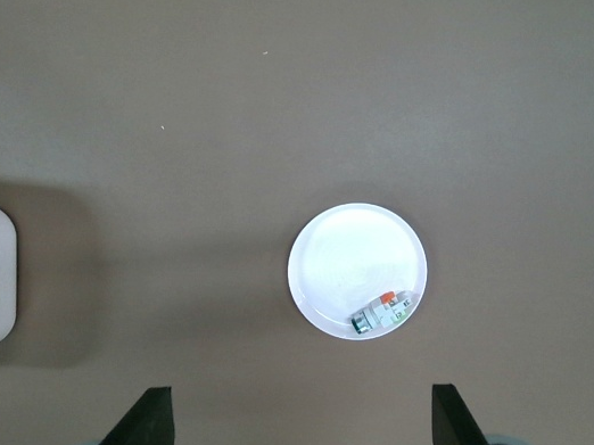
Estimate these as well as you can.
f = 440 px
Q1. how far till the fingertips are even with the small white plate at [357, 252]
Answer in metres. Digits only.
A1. 0.431

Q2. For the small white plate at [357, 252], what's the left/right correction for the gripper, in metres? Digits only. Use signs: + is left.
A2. -0.050

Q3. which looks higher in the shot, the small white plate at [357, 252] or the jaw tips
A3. the small white plate at [357, 252]

